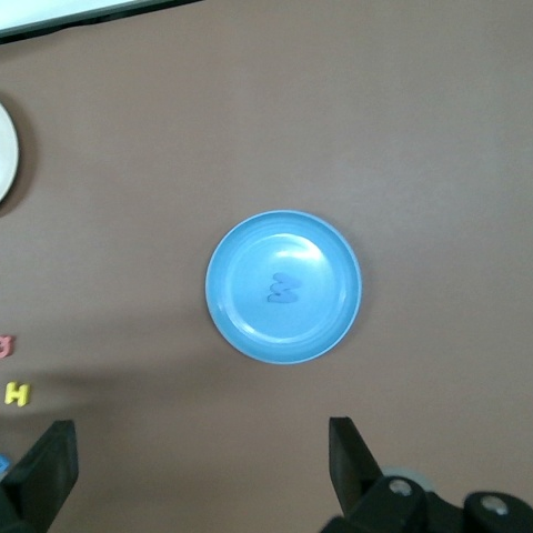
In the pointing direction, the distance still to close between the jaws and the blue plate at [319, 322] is 39 centimetres.
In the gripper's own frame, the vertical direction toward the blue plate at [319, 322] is down.
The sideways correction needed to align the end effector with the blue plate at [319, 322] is 13 centimetres to the right.
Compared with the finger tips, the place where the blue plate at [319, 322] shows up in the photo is higher.
